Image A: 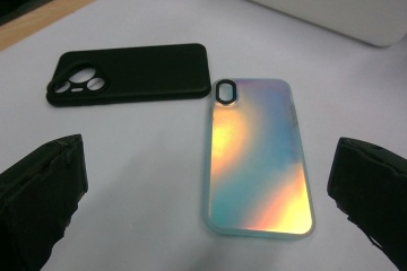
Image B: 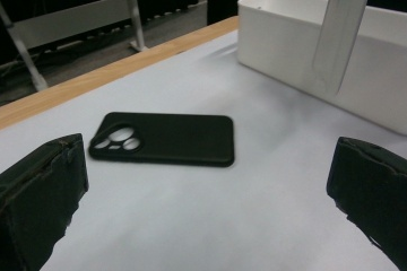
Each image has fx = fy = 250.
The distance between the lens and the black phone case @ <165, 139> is 28 centimetres.
